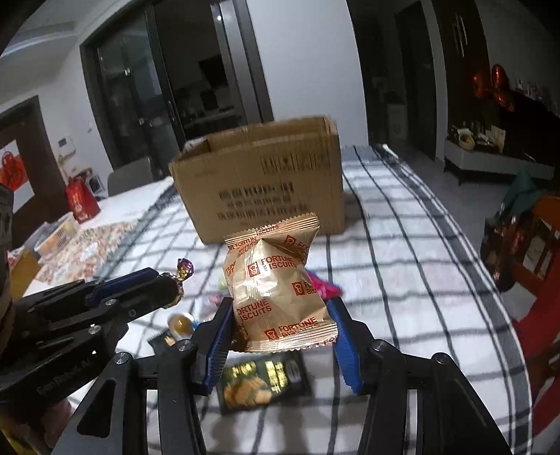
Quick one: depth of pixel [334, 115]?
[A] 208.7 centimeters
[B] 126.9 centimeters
B
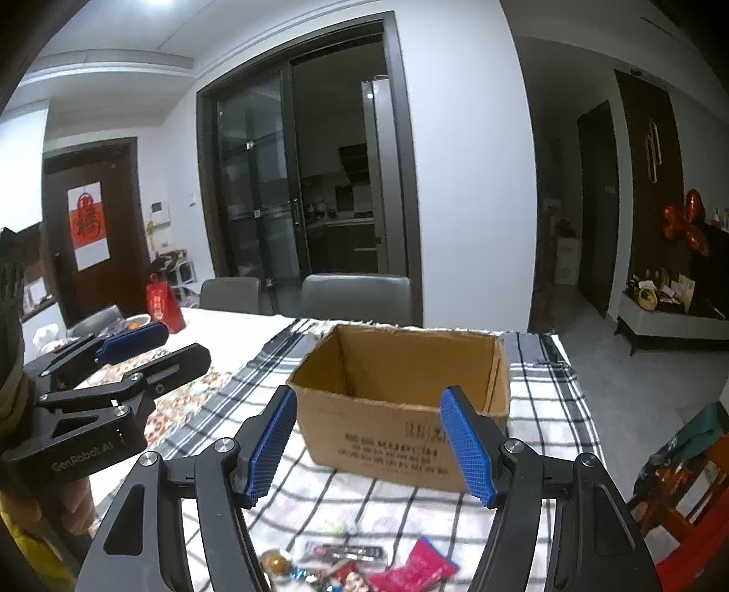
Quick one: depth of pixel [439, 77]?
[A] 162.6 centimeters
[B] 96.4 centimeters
B
